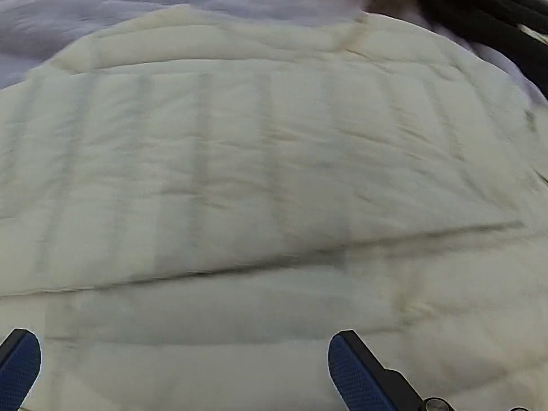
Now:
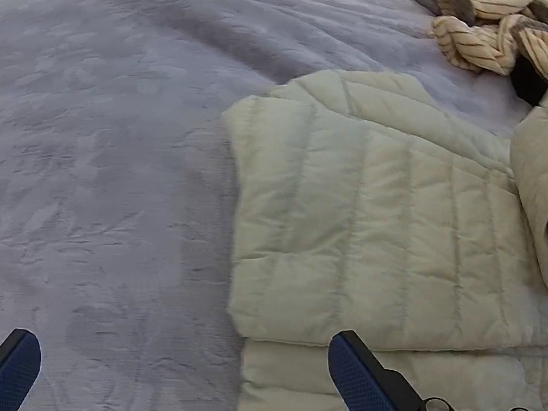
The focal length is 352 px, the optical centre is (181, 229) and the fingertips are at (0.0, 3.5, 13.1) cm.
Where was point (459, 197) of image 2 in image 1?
[211, 102]
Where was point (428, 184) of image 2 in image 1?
[165, 103]
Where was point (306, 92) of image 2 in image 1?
[54, 66]
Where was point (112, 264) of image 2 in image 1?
out of view
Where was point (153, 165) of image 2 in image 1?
out of view
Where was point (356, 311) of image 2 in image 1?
[64, 253]
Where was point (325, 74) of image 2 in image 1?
[80, 41]
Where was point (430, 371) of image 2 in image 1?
[162, 301]
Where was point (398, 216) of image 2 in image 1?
[119, 148]
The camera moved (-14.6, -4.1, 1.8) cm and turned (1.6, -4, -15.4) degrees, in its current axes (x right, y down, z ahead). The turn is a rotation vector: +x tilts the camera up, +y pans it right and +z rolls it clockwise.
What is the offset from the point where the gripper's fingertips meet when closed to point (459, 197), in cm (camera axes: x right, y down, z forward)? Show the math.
Same point in image 1: (211, 102)
Lens distortion: too large to triangulate
Depth by eye ≈ 19.5 cm
Right of the camera ≈ 20.2 cm
Down from the camera ≈ -2.3 cm
Offset = (right, down, depth) − fingertips = (20.2, -2.3, 19.5) − (0.0, 3.5, 13.1) = (20.2, -5.8, 6.4) cm
Would closing now pinch that exact spot? no
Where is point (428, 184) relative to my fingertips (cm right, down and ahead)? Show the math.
Same point in image 1: (165, 103)
Lens distortion: too large to triangulate
Depth by eye ≈ 20.2 cm
Right of the camera ≈ 17.5 cm
Down from the camera ≈ -3.2 cm
Offset = (right, down, depth) − fingertips = (17.5, -3.2, 20.2) − (0.0, 3.5, 13.1) = (17.5, -6.7, 7.1) cm
Would closing now pinch that exact spot? no
